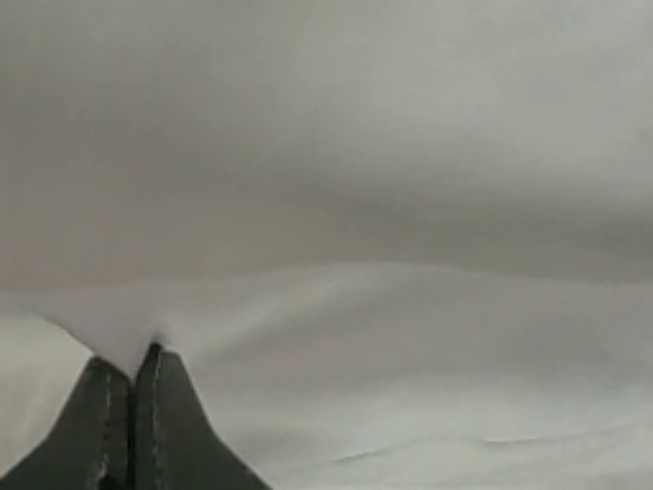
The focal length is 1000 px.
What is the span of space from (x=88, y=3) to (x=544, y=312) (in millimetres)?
147

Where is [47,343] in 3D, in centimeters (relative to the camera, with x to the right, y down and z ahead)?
(-6.3, 2.2, 22.0)

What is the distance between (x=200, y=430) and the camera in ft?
0.35

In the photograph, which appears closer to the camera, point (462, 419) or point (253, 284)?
point (253, 284)

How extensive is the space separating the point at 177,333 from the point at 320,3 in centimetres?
7.9

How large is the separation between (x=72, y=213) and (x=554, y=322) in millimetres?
134

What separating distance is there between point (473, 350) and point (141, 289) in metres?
0.09

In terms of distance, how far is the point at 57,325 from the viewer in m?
0.22

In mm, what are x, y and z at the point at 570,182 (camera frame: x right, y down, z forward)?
(60, -16, 267)

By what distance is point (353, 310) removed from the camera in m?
0.25

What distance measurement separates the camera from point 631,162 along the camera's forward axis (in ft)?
0.90

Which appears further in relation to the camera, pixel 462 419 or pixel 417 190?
pixel 462 419

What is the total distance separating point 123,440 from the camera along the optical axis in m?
0.10

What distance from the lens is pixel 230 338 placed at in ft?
0.76

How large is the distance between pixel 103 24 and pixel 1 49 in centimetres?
2.1

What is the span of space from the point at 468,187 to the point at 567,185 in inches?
1.15

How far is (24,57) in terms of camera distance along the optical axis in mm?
190

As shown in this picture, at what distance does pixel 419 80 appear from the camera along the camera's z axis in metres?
0.23

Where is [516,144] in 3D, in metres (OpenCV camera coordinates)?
(0.045, -0.024, 0.254)

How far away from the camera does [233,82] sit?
0.699 ft
